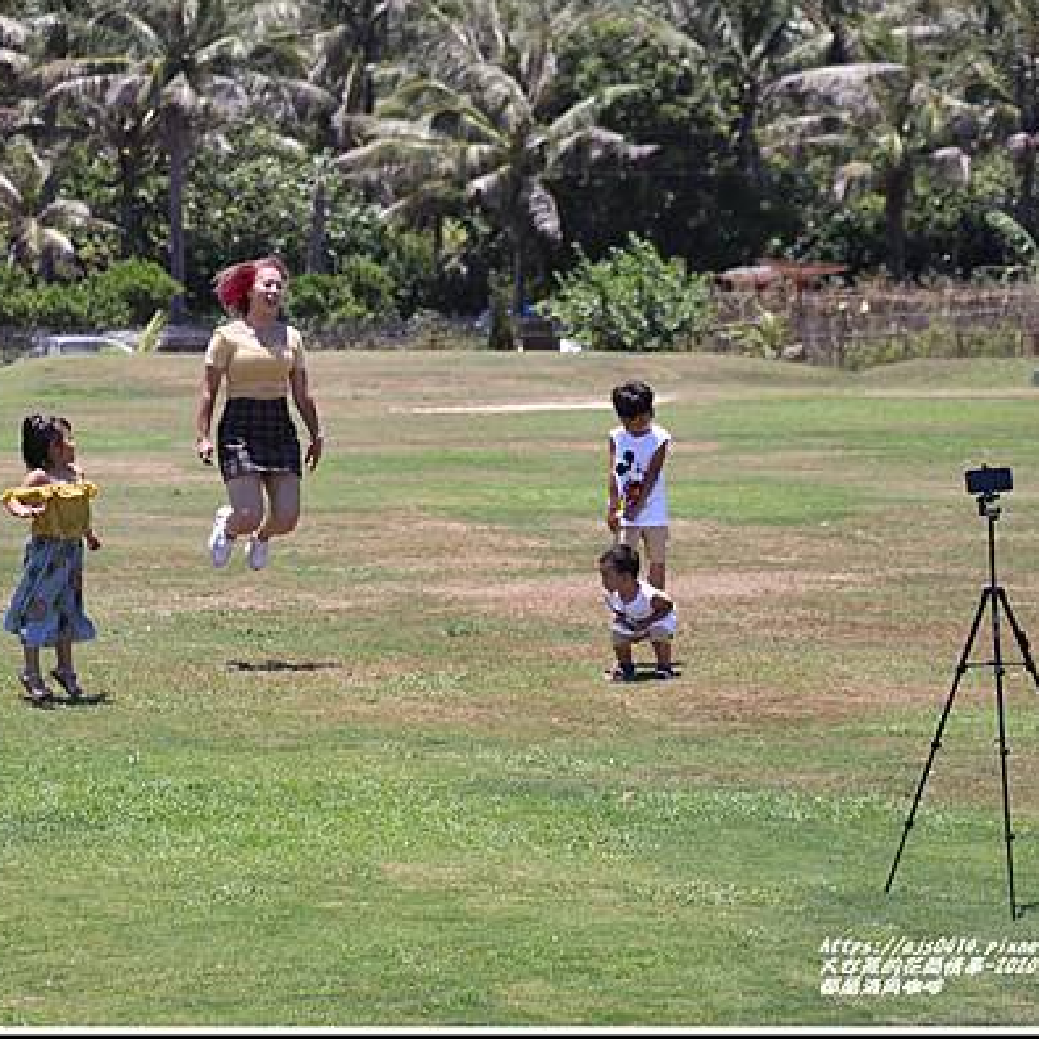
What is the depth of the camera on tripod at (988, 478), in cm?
1197.7
